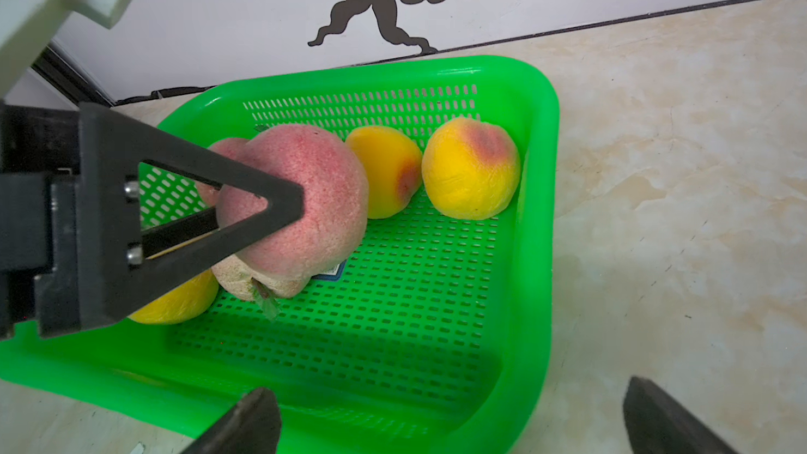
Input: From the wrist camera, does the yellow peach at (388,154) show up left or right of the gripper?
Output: Left
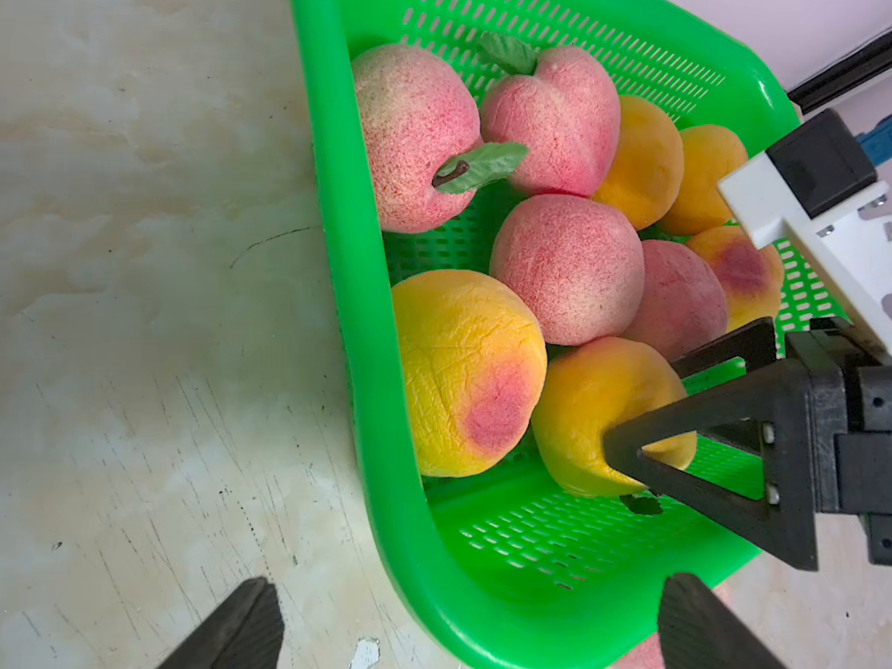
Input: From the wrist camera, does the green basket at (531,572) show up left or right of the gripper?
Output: Right
